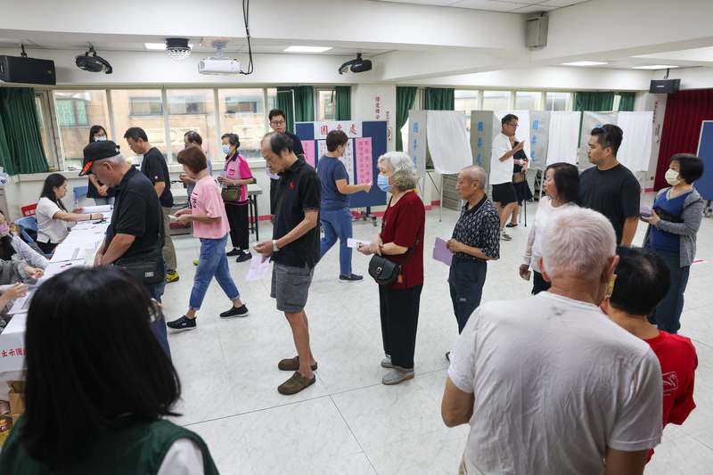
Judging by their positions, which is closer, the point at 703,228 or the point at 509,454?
the point at 509,454

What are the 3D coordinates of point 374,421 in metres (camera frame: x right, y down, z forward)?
(0.10, 1.04, 2.58)

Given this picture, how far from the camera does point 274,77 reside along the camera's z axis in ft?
23.7

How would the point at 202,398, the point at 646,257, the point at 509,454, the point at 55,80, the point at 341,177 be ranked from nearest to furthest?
the point at 509,454, the point at 646,257, the point at 202,398, the point at 341,177, the point at 55,80

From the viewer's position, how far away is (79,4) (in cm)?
357

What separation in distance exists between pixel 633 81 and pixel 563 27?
656cm

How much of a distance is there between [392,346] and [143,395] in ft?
7.41

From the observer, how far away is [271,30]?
4086mm

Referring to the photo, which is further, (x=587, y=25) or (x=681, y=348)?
(x=587, y=25)

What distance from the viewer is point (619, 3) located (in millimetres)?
3977

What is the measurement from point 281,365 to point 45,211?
277 cm

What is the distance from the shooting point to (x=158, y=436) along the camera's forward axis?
2.31ft

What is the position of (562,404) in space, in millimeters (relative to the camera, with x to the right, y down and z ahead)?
(472, 381, 1050)

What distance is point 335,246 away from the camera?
247 inches

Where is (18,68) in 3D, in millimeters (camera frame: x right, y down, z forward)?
(-4047, -2026, 5496)

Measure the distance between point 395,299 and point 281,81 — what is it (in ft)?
18.2

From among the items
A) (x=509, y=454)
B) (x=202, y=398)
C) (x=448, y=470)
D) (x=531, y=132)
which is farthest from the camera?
(x=531, y=132)

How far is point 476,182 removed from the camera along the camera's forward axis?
2662 mm

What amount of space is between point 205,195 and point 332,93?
16.7 ft

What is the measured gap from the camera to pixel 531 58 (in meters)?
4.95

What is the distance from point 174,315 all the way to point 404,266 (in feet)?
7.75

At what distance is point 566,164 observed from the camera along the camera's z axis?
265cm

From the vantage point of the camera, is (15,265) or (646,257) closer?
(646,257)
